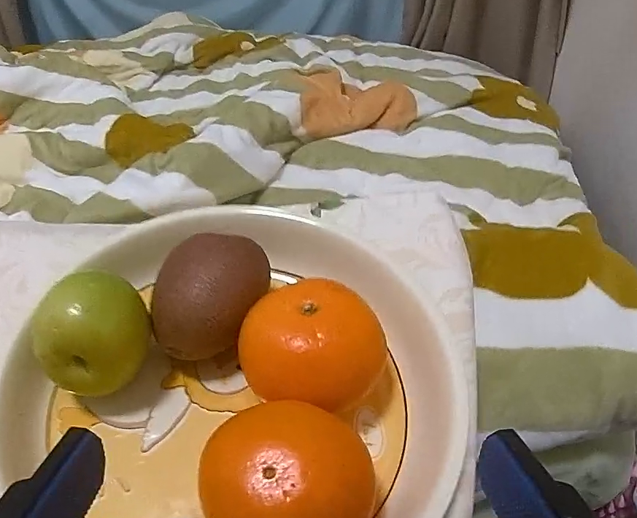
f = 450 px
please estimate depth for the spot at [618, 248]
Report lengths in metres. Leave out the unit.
0.735
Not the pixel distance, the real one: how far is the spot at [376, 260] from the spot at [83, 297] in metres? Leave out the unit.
0.130
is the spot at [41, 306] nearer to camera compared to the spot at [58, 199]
yes
